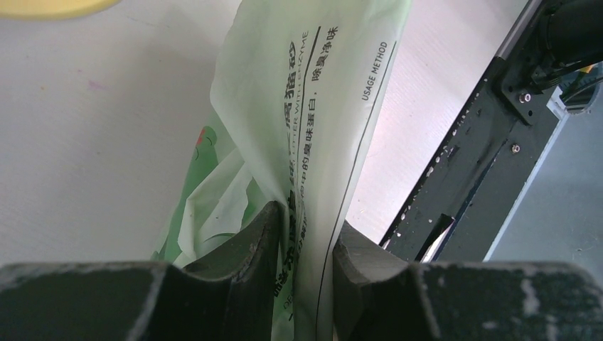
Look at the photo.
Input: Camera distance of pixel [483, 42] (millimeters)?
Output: 313 millimeters
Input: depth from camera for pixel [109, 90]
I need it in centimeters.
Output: 20.4 centimeters
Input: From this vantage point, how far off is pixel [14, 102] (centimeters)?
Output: 18.7 centimeters
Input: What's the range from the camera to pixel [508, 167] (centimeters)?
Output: 33.3 centimeters
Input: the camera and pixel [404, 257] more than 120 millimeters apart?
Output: Yes
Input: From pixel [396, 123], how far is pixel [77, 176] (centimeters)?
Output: 25.6 centimeters
